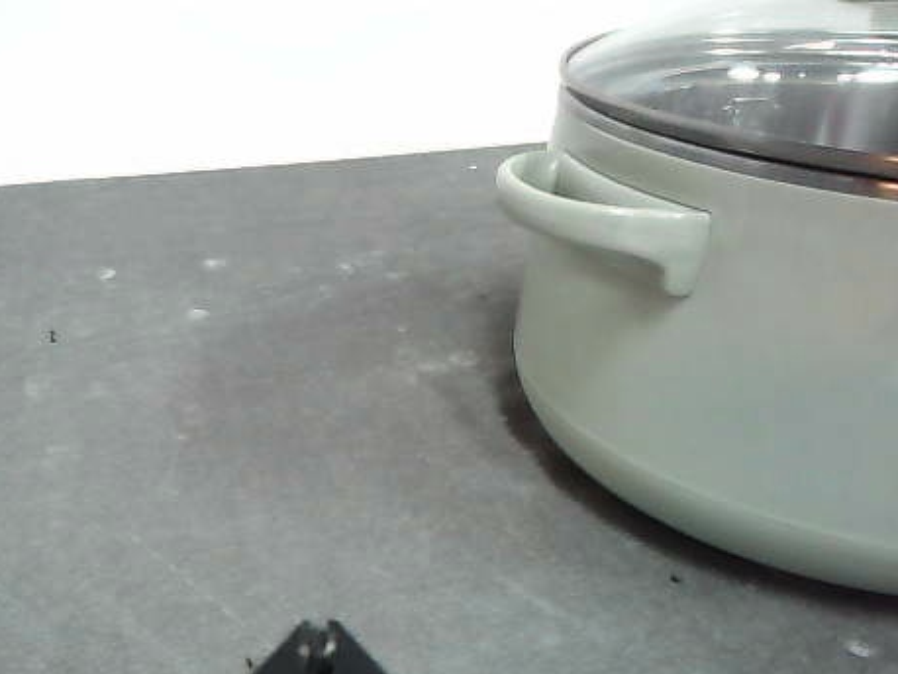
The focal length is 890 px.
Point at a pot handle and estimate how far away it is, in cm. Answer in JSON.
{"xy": [606, 212], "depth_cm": 24.6}
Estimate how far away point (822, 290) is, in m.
0.231
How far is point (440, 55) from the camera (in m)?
0.719
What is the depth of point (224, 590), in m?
0.301
